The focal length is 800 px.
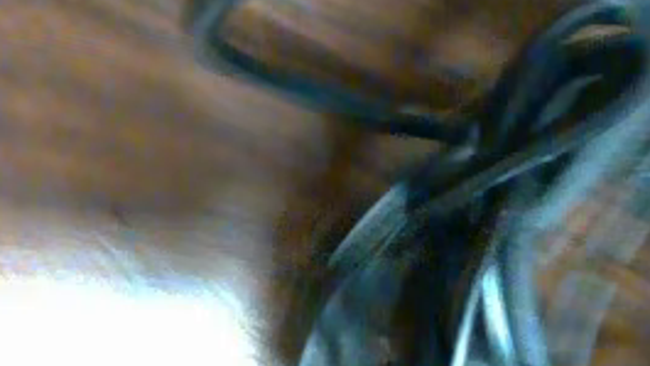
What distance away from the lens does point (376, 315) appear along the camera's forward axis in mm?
120

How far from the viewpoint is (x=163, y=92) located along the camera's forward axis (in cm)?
9.1

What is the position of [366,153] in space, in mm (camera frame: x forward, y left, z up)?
(108, -6, 4)

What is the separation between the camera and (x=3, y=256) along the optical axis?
0.09 meters

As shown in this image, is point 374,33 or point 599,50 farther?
point 599,50

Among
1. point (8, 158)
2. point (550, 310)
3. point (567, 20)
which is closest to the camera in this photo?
point (8, 158)

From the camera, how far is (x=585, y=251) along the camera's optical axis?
0.14m

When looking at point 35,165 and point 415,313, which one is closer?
point 35,165

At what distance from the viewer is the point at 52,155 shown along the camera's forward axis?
0.09 meters

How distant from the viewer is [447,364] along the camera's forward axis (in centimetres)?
12.4

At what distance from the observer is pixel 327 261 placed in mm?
112

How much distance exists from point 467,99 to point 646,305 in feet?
0.25

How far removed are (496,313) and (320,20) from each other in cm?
6.2

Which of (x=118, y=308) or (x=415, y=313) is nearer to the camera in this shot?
(x=118, y=308)

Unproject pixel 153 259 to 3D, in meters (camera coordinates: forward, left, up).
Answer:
(0.098, 0.020, -0.009)

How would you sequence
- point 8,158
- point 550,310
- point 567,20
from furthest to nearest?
point 550,310, point 567,20, point 8,158

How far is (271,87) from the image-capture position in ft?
0.32

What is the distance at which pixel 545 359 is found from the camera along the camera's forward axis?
0.15 metres

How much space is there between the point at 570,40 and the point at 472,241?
0.115ft

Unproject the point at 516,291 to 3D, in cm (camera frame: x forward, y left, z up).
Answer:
(13.5, -3.3, -1.9)

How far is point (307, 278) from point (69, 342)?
31 millimetres

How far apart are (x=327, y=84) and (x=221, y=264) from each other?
1.03 inches

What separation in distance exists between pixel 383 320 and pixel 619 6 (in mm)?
63
